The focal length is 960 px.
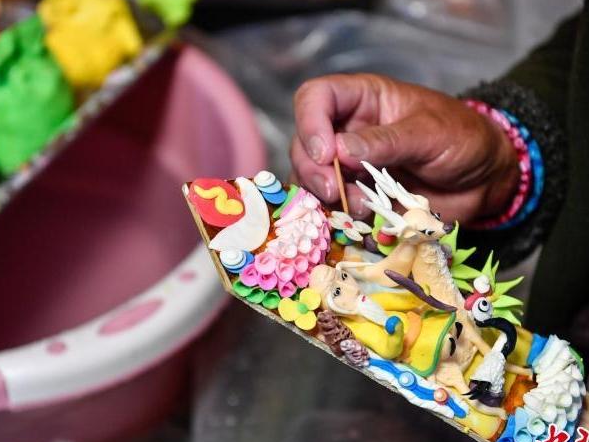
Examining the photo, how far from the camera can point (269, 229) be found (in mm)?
499

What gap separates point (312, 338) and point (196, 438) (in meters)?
0.35

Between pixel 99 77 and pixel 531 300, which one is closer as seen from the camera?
pixel 531 300

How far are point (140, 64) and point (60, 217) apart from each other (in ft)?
0.73

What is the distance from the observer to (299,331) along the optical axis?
0.48 meters

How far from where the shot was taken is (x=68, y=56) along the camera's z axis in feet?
2.85

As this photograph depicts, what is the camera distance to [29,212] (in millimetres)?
1007

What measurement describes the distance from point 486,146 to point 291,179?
12 centimetres

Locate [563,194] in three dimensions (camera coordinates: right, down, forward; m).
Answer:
(0.18, -0.02, 0.64)

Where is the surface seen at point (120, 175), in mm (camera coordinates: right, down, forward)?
(-191, -50, 1047)

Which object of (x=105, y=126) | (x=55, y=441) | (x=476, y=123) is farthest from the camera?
(x=105, y=126)

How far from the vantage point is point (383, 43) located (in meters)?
1.09

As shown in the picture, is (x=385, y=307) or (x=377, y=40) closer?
(x=385, y=307)

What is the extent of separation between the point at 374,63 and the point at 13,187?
0.47 metres

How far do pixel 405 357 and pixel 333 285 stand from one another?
51 millimetres

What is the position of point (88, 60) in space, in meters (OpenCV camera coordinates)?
(-0.19, -0.15, 0.87)

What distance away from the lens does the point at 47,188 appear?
103 centimetres

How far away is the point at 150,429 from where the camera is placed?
85 centimetres

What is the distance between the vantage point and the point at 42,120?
31.8 inches

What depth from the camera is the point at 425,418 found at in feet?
2.44

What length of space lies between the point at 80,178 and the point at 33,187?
5 cm

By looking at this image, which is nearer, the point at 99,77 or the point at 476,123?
the point at 476,123

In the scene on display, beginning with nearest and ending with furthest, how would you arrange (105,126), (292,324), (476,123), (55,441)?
(292,324) < (476,123) < (55,441) < (105,126)
